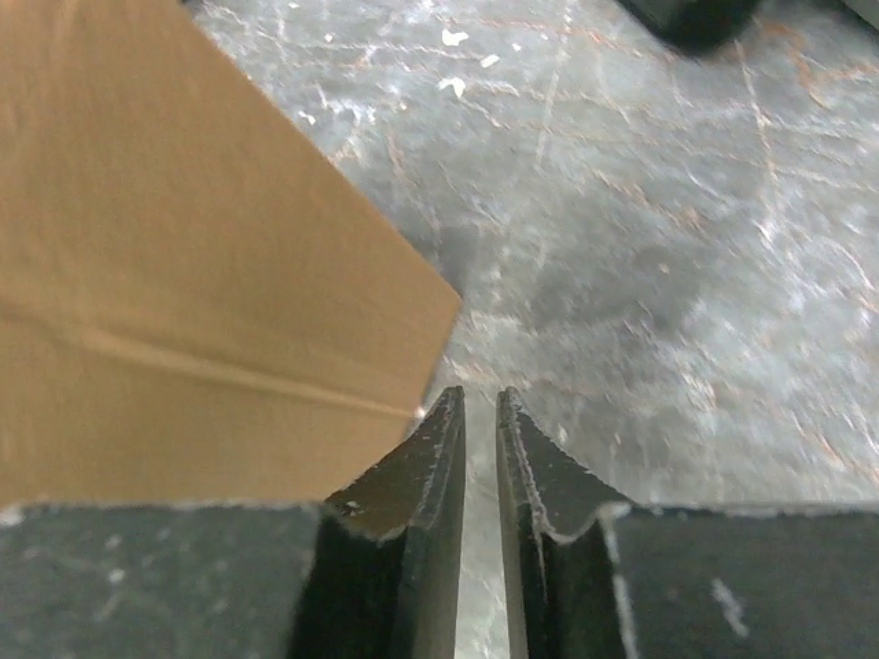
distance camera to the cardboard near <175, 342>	4.1 in.
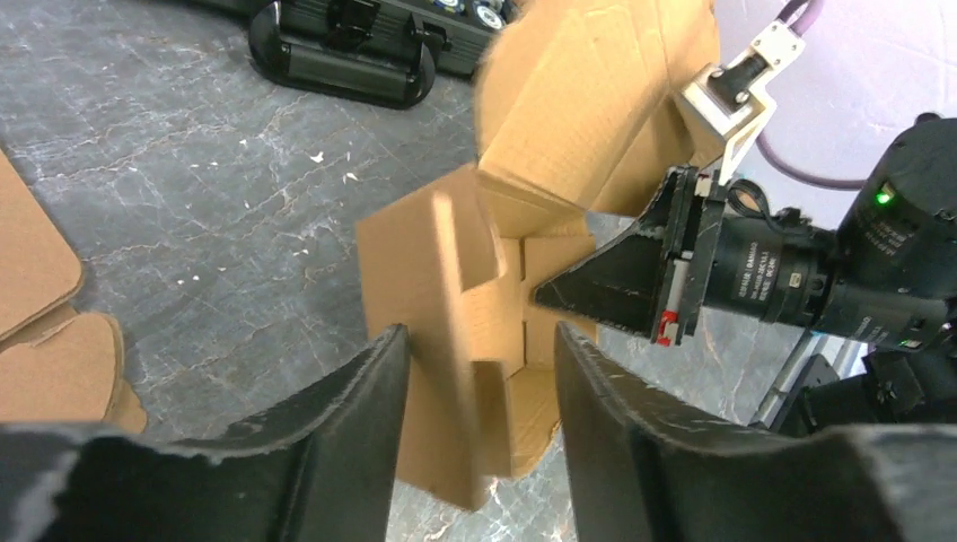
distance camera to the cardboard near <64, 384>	7.2 in.
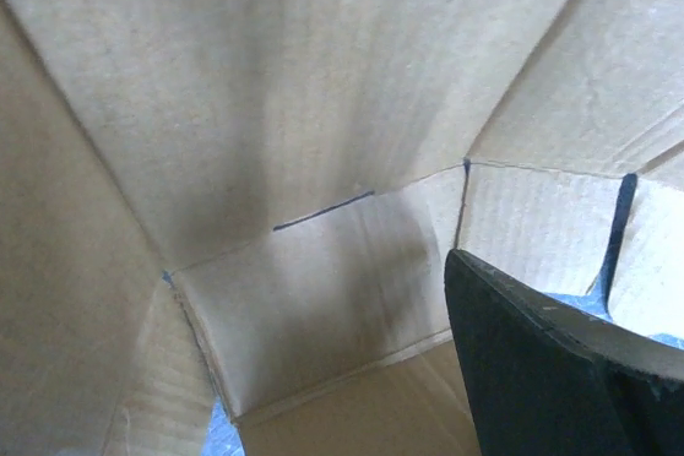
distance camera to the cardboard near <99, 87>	3.1 in.
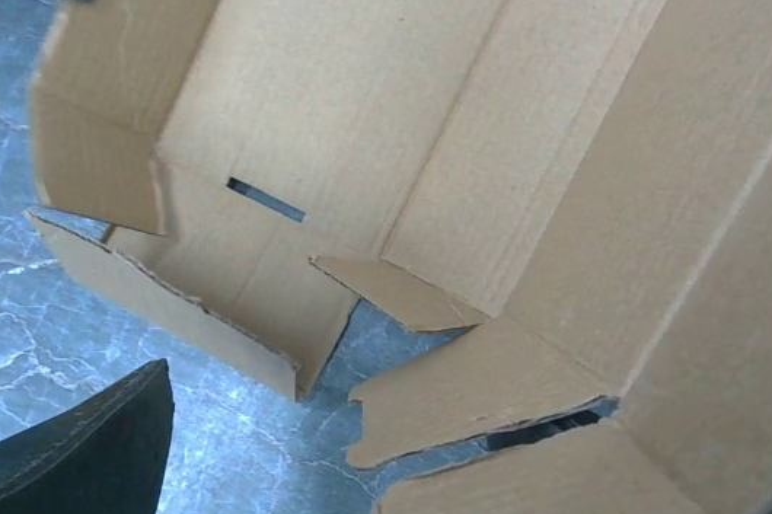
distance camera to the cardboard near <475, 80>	7.9 in.
